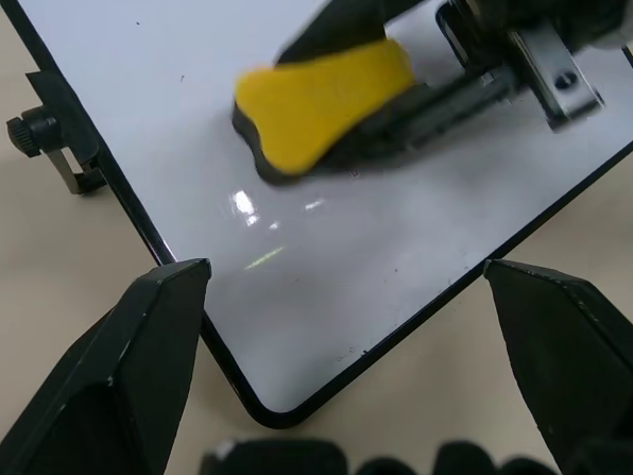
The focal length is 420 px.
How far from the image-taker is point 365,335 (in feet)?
0.492

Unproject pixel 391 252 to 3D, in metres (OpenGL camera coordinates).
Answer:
(0.029, -0.006, -0.161)

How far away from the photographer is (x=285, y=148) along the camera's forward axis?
0.134 meters

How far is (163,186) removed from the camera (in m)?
0.137

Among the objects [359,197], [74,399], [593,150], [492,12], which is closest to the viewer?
[74,399]

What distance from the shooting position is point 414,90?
0.443ft

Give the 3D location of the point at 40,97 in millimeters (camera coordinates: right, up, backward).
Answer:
(-86, 44, -129)

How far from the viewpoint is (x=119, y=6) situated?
14.4 cm

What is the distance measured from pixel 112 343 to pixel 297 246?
0.295 ft

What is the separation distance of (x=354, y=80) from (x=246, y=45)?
0.148 ft

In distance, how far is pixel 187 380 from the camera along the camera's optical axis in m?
0.088

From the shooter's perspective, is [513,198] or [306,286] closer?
[306,286]

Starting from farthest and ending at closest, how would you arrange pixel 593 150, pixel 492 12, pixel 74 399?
pixel 593 150
pixel 492 12
pixel 74 399

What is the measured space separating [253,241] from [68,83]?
7.9 cm

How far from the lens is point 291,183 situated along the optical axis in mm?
153

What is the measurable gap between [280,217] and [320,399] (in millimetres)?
64

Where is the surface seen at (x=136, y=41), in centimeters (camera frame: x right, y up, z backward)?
(-6.2, 6.8, -14.4)

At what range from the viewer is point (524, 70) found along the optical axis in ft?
0.422

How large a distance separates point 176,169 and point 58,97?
42mm

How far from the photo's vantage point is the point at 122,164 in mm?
135

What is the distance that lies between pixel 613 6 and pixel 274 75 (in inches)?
4.14

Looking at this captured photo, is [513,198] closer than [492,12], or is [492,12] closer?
[492,12]

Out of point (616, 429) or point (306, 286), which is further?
point (306, 286)
